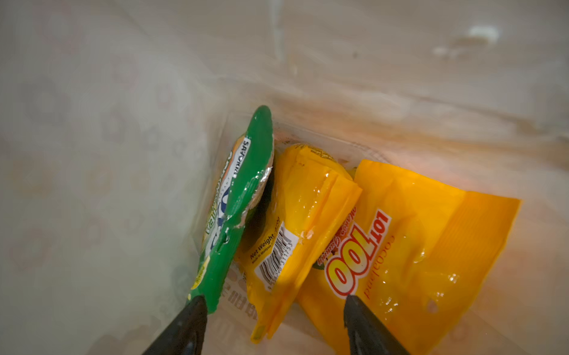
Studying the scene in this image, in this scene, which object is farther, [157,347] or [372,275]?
[372,275]

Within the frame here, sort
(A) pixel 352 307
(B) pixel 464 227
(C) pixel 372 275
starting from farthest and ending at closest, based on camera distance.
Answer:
(C) pixel 372 275
(B) pixel 464 227
(A) pixel 352 307

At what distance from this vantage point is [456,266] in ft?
0.402

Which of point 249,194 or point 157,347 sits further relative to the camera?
point 249,194

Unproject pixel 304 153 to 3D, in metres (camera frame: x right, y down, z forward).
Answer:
(0.014, -0.016, 0.152)

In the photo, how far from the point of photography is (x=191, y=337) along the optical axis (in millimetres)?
71

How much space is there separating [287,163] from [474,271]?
12.7cm

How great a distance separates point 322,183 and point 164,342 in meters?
0.107

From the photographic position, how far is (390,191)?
0.155 metres

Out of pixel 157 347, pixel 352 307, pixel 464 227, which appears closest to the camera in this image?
pixel 157 347

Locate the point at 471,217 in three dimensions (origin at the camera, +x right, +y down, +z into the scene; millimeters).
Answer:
(112, 23, 127)

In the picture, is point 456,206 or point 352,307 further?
point 456,206

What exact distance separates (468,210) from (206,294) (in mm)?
173

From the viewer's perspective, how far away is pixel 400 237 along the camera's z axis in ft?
0.471

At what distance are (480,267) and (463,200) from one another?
0.037m

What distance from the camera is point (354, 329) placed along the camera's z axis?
0.077m

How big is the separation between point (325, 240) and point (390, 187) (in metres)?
0.064

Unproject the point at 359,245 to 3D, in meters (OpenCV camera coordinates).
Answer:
(0.060, 0.053, 0.167)

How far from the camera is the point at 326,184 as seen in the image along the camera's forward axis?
0.436ft

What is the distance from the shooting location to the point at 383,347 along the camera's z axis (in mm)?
61

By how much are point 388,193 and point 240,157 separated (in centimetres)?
11.2

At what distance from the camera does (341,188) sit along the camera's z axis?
0.134 meters

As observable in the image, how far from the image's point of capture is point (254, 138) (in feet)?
0.454
